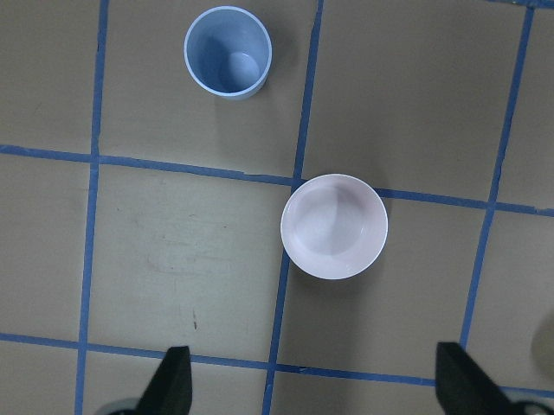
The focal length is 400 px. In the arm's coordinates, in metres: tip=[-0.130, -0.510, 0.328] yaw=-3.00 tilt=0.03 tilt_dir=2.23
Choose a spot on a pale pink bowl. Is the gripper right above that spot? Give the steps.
Pale pink bowl: at (333, 227)
Where the gripper would land: (286, 224)
Offset right in the picture ≈ 0.057 m
Offset up in the picture ≈ -0.009 m
Picture right, in the arm's axes = (cos(yaw), sin(yaw)) = (cos(-3.00), sin(-3.00)) = (-0.990, -0.141)
Picture up, in the arm's axes = (-sin(yaw), cos(yaw)) = (0.141, -0.990)
Move = offset right · picture right + offset up · picture up = 0.057 · (-0.990, -0.141) + (-0.009) · (0.141, -0.990) = (-0.058, 0.001) m
Goal = tip + move = (-0.130, -0.510) + (-0.058, 0.001) = (-0.188, -0.509) m
Distance to move = √((-0.058)² + 0.001²) = 0.058 m
Lined up (within 0.02 m)? 0.058 ≥ 0.02, so no
